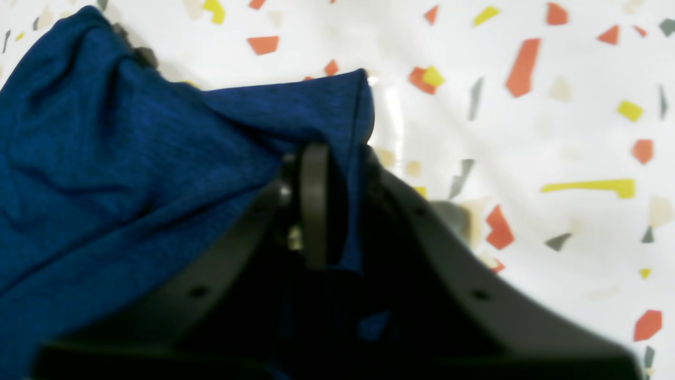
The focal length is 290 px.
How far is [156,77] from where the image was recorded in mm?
116

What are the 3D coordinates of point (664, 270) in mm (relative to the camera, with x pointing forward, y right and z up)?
(99, 115, -28)

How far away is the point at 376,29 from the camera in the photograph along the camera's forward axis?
0.113 m

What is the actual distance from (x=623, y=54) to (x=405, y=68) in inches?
2.94

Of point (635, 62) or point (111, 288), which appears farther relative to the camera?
point (111, 288)

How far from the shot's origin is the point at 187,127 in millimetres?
111

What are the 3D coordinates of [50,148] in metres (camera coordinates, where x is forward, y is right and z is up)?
(0.118, -0.119, 0.017)

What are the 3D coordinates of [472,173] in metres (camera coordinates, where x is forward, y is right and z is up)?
(0.109, 0.051, 0.006)

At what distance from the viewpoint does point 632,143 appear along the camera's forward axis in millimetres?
100

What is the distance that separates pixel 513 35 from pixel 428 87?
0.035 metres

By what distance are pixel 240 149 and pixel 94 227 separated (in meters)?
0.077

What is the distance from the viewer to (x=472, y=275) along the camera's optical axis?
0.205ft

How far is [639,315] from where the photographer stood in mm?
101

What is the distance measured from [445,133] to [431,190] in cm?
2.2

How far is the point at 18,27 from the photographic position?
0.465 feet

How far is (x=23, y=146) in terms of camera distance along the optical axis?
0.392 ft

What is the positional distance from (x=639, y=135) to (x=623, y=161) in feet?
0.034

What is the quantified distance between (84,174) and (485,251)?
0.161 m

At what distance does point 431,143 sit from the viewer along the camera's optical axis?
0.111m
